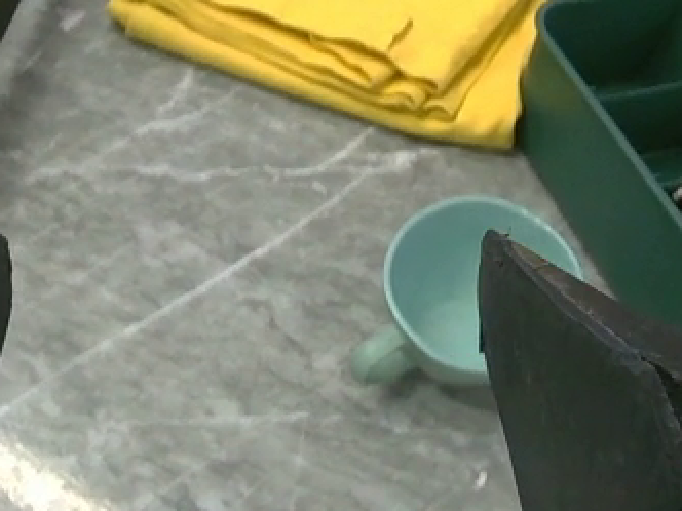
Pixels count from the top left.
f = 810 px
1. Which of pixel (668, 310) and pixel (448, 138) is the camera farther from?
It's pixel (448, 138).
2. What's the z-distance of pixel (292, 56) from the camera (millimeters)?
482 mm, roughly.
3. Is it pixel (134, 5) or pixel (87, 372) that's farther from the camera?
Looks like pixel (134, 5).
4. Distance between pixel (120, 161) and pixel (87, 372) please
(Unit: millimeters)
approx 129 mm
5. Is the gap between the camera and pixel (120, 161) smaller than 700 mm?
Yep
